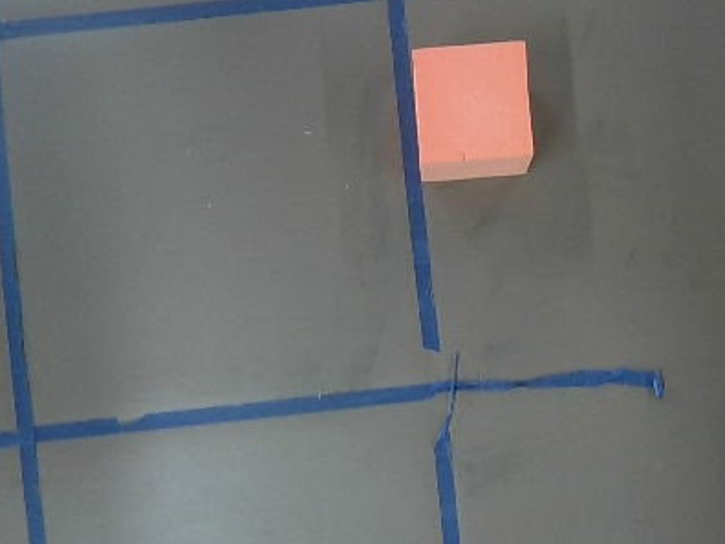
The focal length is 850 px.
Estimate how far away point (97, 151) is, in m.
0.504
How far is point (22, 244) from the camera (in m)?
0.505
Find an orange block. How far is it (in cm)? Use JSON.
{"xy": [473, 114], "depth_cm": 44.8}
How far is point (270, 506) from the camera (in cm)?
50.8
